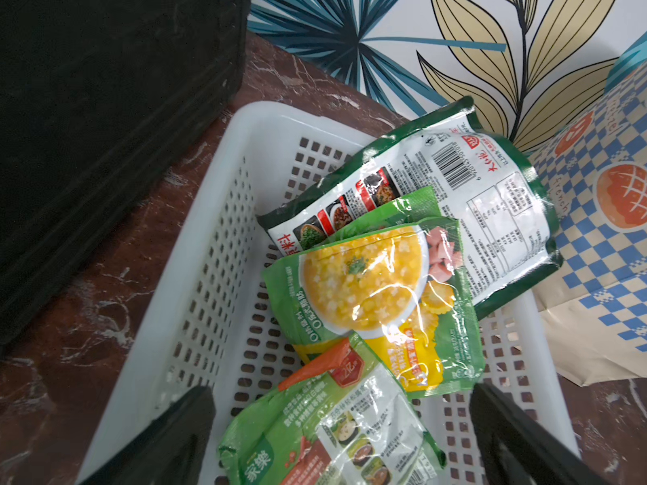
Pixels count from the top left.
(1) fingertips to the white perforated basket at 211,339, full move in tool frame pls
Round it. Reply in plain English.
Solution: The hand-frame displacement from the fingertips to the white perforated basket at 211,339 is 3 inches left, 2 inches down and 3 inches forward.
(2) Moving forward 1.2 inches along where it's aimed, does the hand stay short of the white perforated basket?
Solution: yes
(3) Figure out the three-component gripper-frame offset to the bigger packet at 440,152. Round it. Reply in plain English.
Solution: For the jaws to reach the bigger packet at 440,152, they need to travel 3 inches right, 2 inches up and 6 inches forward.
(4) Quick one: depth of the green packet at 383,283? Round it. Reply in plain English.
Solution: The green packet at 383,283 sits 8 inches from the camera.
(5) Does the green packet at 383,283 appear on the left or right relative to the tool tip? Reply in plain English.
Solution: The green packet at 383,283 is positioned to the gripper's right.
